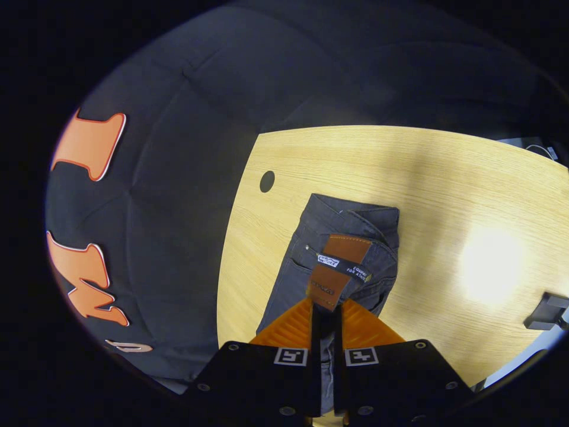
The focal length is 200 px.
Compared with the surface at (452, 208), is the surface at (319, 188) farther from the camera? Format: JSON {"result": true}
What's the depth of the surface at (278, 334) in this frame? Measure in centimeters. Format: JSON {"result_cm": 8.5}
For this photo, is the surface at (339, 155) or the surface at (485, 185) closer to the camera? Format: JSON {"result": "surface at (485, 185)"}
Which is the more distant of the surface at (219, 240) and the surface at (333, 263)? Format: JSON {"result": "surface at (219, 240)"}
What's the as-the-crow-flies distance from the surface at (452, 208) to the surface at (339, 155)? Measure in centimeters. Format: JSON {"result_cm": 20.5}
